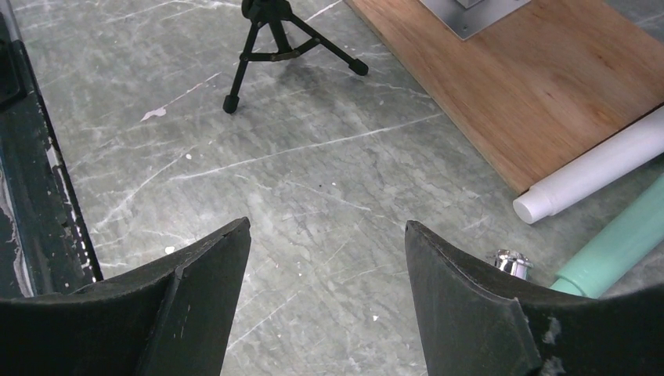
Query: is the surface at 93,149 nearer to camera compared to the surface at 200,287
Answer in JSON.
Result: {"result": false}
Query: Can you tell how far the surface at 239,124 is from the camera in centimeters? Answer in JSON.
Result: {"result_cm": 39.3}
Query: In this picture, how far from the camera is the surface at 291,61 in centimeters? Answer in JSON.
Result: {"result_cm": 41.6}
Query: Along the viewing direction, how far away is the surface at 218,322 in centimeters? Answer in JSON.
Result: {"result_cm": 11.1}
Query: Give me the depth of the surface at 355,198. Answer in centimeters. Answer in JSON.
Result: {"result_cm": 34.3}
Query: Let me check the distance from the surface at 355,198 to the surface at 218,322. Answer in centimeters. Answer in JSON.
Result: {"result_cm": 24.1}
